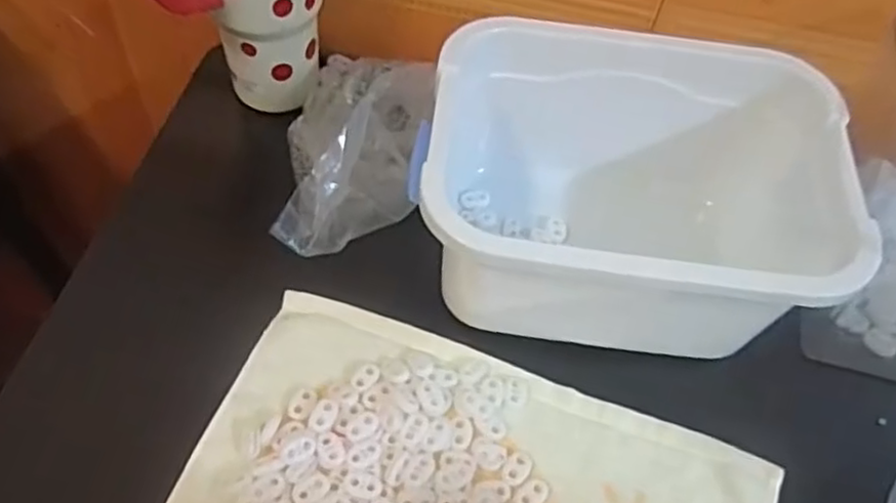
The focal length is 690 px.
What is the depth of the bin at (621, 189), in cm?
45.0
